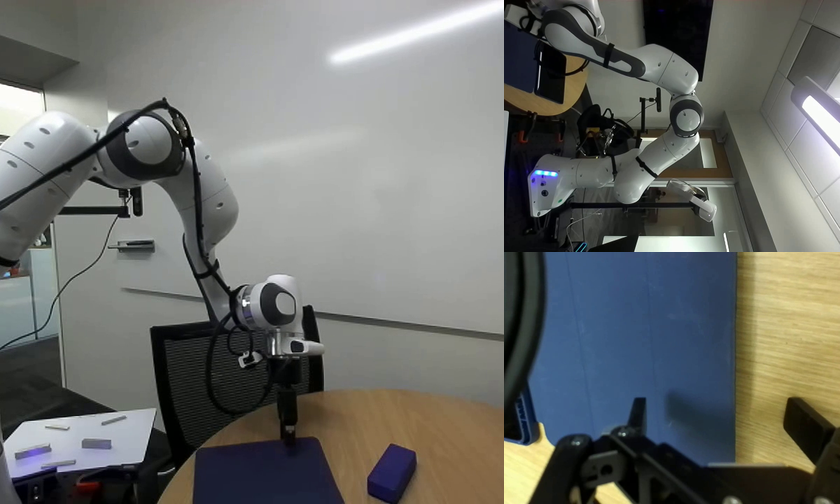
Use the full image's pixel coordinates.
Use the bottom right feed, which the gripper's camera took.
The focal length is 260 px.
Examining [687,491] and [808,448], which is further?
[808,448]

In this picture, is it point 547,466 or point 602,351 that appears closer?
point 547,466

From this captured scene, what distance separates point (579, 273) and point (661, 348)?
0.08 metres

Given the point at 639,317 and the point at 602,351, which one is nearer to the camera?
the point at 639,317

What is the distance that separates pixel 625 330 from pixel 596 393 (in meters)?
0.06

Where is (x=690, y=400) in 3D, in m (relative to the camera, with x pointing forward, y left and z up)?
(0.181, -0.013, -0.016)

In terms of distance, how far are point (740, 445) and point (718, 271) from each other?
0.12m

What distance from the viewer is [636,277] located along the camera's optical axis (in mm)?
171

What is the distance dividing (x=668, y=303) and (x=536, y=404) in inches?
6.53

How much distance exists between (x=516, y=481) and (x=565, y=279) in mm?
251

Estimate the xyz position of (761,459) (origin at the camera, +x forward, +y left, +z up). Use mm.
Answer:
(180, -63, -57)

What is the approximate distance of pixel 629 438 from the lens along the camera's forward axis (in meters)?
0.11

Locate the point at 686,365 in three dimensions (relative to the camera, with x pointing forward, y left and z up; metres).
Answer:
(0.175, -0.010, 0.009)

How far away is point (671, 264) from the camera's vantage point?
16.0cm

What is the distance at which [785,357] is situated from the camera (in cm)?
15.7

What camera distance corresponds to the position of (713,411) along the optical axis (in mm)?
176

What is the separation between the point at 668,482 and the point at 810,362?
0.385 feet

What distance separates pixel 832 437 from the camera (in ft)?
0.38

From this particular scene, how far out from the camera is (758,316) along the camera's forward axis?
0.514 feet

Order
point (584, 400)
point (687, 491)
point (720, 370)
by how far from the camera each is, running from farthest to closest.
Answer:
1. point (584, 400)
2. point (720, 370)
3. point (687, 491)

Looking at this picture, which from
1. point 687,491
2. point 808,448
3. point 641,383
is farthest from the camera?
point 641,383

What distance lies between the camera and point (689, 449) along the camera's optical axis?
192 mm

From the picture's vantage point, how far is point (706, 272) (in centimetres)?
15.4
